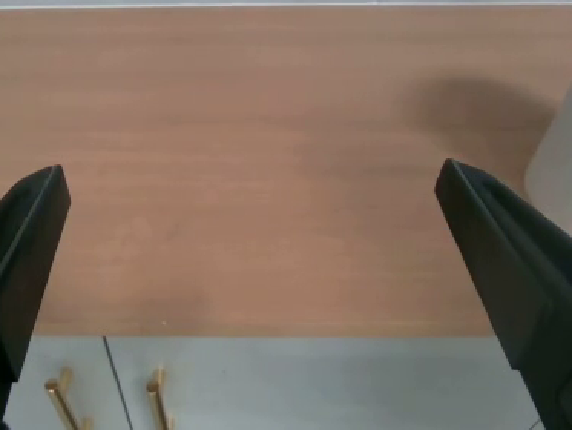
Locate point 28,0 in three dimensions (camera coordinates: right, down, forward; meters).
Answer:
(-0.397, -0.331, 0.706)

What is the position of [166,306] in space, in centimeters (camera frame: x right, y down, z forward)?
(-8.5, 6.4, 34.3)

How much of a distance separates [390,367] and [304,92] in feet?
1.052

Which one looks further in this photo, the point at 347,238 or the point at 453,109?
the point at 453,109

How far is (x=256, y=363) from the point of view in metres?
0.358

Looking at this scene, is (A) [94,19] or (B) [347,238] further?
(A) [94,19]

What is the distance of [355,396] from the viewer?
41.4 cm

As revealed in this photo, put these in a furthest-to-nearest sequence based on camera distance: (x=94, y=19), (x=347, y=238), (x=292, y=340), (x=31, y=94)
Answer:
(x=94, y=19) → (x=31, y=94) → (x=347, y=238) → (x=292, y=340)

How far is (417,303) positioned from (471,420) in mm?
174

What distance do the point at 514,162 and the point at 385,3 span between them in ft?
1.328

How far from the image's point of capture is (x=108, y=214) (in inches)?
15.88

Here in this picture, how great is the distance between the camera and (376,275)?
15.03 inches

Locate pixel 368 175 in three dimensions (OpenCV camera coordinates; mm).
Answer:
(73, -36, 468)

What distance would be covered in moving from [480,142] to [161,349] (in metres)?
0.372

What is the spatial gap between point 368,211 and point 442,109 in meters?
0.198

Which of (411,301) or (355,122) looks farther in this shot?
(355,122)

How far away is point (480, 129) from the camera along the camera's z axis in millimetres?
537

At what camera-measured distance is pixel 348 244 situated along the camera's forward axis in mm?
403

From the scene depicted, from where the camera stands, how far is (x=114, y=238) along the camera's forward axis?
38.4 cm

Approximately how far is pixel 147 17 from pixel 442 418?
62.9 cm

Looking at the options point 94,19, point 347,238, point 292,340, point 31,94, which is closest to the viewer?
point 292,340

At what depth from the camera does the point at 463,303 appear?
0.371m

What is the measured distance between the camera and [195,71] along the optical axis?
591mm
